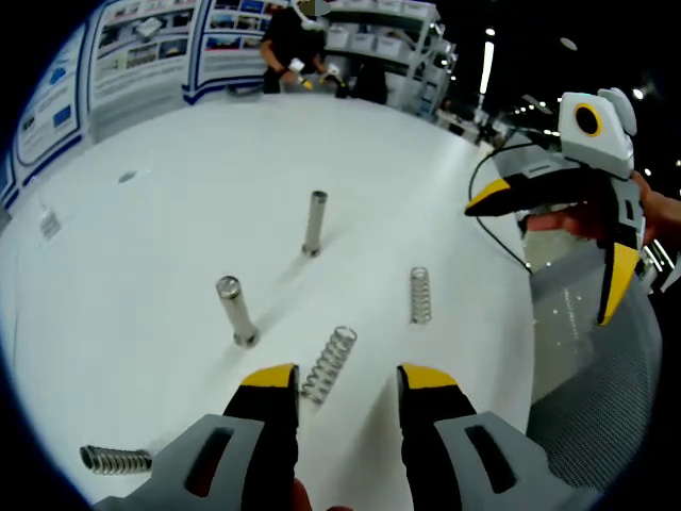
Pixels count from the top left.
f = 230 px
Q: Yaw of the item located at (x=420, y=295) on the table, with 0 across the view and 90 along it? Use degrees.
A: 87°
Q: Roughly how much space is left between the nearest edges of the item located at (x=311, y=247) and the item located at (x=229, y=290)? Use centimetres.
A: 8 centimeters
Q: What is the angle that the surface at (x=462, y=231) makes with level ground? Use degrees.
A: 0°
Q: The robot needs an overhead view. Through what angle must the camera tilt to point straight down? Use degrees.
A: 46°
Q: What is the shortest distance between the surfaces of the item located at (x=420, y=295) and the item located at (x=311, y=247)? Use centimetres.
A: 8 centimeters
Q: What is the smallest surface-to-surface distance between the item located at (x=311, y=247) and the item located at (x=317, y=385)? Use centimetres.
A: 7 centimeters
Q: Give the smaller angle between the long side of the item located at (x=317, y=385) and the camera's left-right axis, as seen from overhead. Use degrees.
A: 64°
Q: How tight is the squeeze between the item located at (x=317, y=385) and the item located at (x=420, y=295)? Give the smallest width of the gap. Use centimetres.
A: 5 centimeters
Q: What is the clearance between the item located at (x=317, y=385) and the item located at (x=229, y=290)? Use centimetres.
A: 4 centimeters
